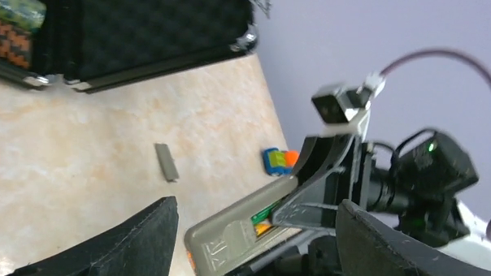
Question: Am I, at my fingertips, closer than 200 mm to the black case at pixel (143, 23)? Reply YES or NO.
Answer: NO.

